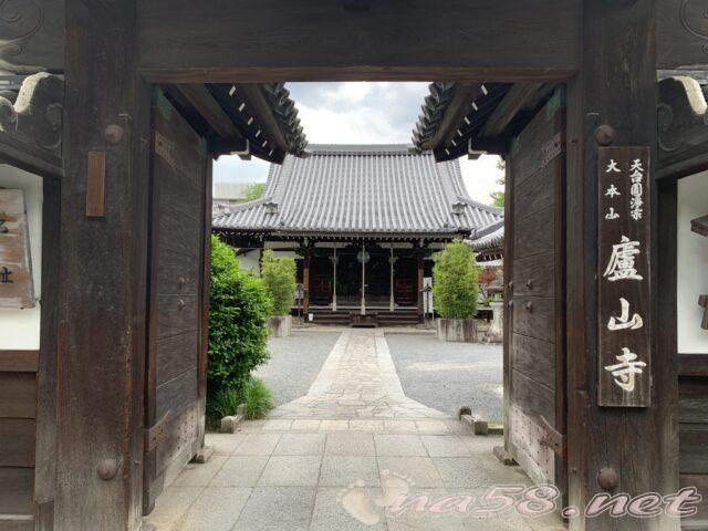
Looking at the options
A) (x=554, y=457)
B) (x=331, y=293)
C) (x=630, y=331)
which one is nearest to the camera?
(x=630, y=331)

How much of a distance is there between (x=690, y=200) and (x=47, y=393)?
3991mm

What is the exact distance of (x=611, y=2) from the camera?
2.39 meters

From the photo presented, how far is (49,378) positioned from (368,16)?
9.30 ft

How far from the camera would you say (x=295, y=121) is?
13.0 feet

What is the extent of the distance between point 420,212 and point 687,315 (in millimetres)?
15620

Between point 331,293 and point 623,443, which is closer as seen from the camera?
point 623,443

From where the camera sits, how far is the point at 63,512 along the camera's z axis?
232 centimetres

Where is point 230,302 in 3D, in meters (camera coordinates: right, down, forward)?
(-1.52, 0.46, 5.13)

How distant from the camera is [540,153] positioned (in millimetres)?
3131

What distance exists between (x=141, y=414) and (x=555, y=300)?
2709mm

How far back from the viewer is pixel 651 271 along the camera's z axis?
7.72 ft

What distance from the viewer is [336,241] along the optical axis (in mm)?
17219

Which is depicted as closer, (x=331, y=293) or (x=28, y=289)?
(x=28, y=289)

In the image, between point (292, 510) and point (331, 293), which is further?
point (331, 293)

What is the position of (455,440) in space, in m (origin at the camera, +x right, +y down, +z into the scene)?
(1.05, 1.82, 4.31)

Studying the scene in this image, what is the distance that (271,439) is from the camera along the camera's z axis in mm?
4289

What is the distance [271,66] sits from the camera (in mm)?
2459

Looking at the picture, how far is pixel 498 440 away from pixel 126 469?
3.50 m

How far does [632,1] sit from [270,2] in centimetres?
209

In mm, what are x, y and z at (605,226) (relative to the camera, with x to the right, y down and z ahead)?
(1413, -220, 2332)

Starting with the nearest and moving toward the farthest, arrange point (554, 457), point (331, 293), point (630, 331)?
1. point (630, 331)
2. point (554, 457)
3. point (331, 293)

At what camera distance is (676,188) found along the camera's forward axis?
2.46m
